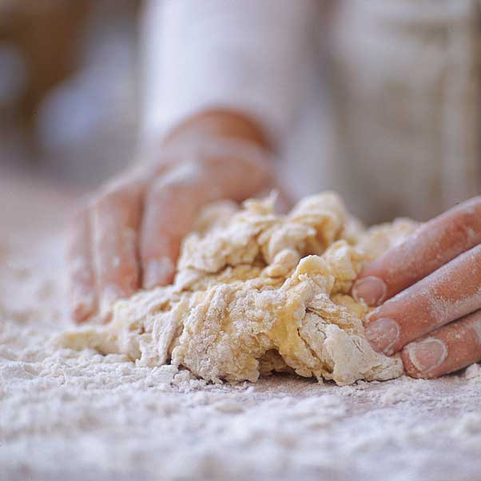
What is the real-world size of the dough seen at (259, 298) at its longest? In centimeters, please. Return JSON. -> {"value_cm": 15.5}
